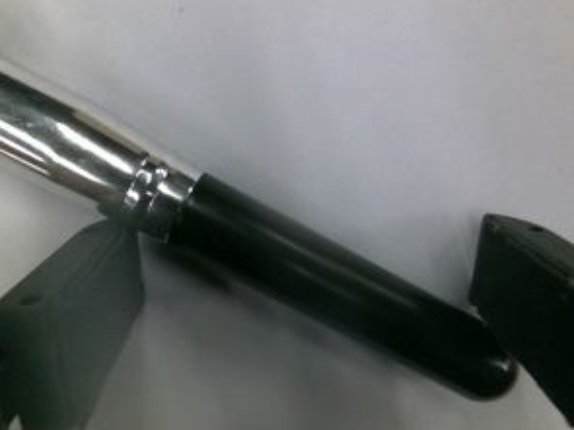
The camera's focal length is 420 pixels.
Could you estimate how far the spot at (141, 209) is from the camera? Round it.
8 centimetres
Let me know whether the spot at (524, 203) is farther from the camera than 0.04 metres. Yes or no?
Yes
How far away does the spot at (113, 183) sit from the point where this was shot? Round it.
8 centimetres
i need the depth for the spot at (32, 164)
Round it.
8 centimetres
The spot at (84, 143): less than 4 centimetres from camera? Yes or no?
No
